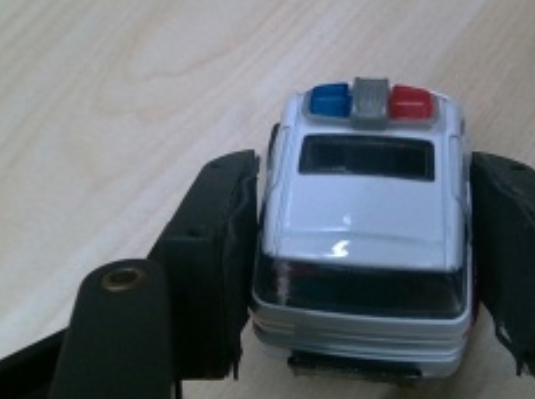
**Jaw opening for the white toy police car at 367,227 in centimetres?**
Best guess: 3.1 centimeters.

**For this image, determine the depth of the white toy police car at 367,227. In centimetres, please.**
7.3 centimeters from the camera.

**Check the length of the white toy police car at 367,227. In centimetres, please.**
I'd put the white toy police car at 367,227 at 4.8 centimeters.

